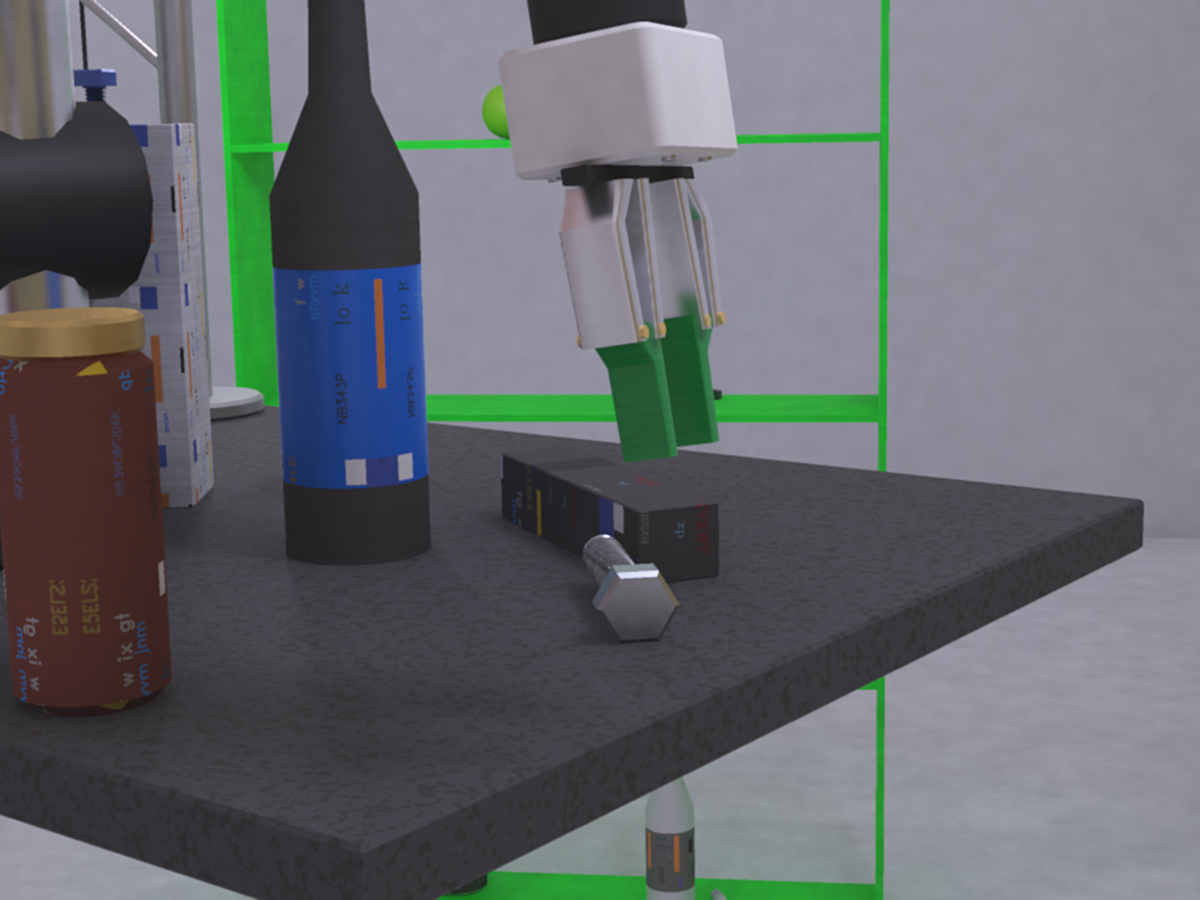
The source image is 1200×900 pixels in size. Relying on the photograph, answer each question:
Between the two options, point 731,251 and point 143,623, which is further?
point 731,251

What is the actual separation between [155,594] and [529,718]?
0.154 m

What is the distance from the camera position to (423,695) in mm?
756

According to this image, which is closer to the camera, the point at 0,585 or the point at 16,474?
the point at 16,474

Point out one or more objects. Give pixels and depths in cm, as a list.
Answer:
- jar [82, 512]: 71.8 cm

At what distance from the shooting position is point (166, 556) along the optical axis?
1.006m

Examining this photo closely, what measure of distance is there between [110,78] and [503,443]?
50.4 centimetres

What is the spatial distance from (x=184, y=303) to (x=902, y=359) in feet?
11.238

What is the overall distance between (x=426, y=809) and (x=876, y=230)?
151.56 inches

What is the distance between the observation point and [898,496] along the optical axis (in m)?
1.126

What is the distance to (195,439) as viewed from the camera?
1.142m

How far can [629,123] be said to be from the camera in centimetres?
64.0

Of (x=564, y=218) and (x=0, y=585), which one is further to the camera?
(x=0, y=585)

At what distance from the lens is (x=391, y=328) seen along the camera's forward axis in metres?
0.966

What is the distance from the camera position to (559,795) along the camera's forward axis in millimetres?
680

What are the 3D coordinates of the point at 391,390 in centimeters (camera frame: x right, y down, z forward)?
(-10.5, -3.0, 97.0)

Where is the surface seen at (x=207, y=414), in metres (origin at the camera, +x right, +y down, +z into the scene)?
(-0.241, -0.022, 1.179)

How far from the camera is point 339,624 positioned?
864 millimetres
